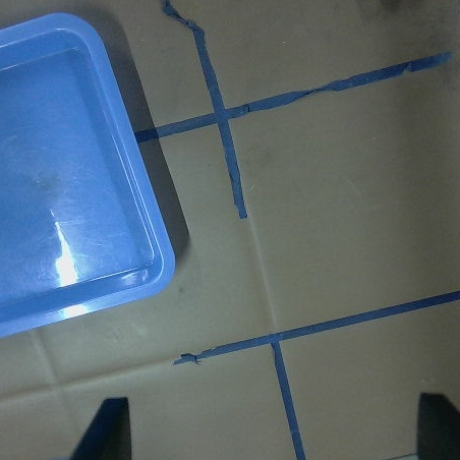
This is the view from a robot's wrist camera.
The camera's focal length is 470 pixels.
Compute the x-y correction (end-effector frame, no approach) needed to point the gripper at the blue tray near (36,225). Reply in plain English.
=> Needs 212 mm to the left and 33 mm up to point at the blue tray near (36,225).
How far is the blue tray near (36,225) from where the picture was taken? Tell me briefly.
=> 471 mm, roughly.
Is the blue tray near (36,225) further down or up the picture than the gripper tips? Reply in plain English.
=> The blue tray near (36,225) is further up in the picture.
